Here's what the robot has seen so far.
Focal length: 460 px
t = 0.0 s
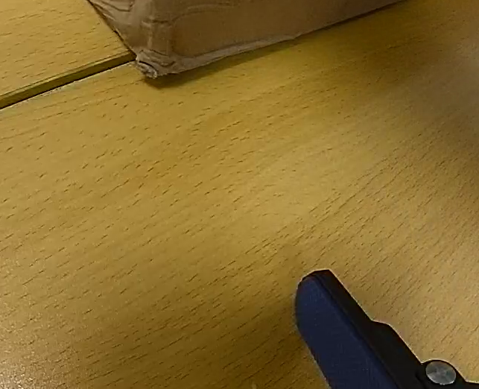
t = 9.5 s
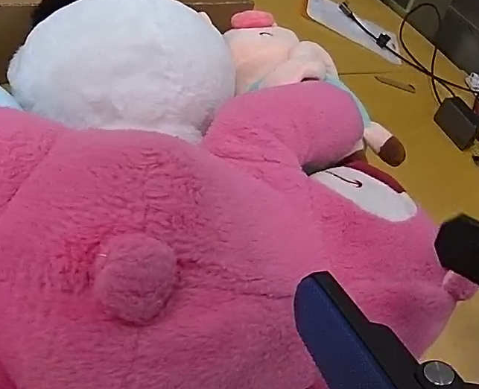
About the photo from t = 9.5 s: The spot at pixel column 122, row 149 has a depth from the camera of 165 millimeters.
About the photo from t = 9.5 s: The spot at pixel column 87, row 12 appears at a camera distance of 271 millimeters.
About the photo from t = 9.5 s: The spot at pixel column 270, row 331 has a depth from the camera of 177 millimeters.
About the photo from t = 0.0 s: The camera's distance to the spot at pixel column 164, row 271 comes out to 147 millimeters.
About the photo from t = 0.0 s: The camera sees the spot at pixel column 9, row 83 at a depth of 166 millimeters.
